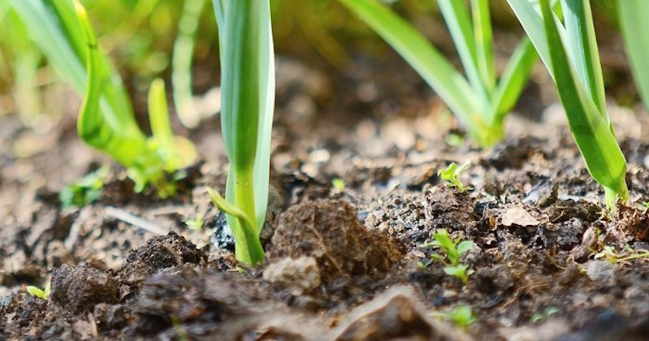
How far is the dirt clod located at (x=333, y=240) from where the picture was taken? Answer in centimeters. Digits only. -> 39
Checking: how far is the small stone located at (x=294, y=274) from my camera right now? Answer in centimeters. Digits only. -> 38
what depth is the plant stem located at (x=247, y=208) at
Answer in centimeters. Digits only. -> 41
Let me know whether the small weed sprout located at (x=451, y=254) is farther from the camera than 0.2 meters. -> Yes.
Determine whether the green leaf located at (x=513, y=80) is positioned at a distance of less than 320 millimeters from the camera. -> No.
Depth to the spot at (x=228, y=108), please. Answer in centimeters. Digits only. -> 39
